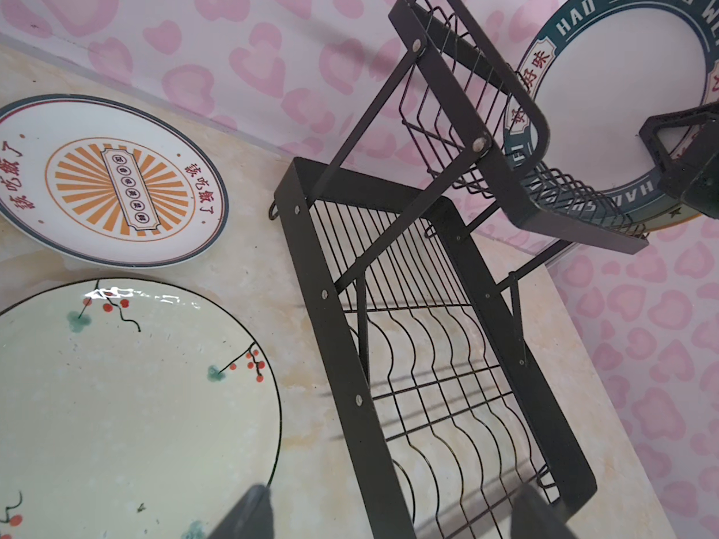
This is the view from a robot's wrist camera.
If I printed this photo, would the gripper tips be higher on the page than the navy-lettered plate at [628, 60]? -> No.
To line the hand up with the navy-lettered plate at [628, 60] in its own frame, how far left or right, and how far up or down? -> Move the gripper 21.9 cm to the right and 10.1 cm up.
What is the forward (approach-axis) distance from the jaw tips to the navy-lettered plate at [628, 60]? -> Still 32.6 cm.
